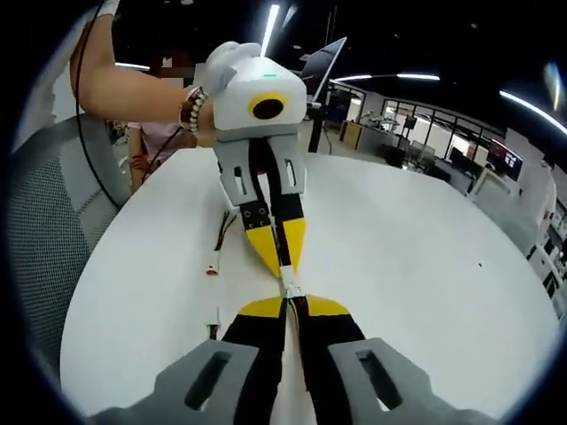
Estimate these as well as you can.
Query: Is the white connector at 289,289 out past 8 centimetres from the camera?
Result: yes
Query: What distance is point 276,264 from the camera at? Don't use digits.
Result: sixteen centimetres
Query: what is distance between the white connector at 289,289 and point 231,105
Don't use digits.
Result: fifteen centimetres
Query: Is point 248,192 at less than 9.8 centimetres from the camera?
Result: no
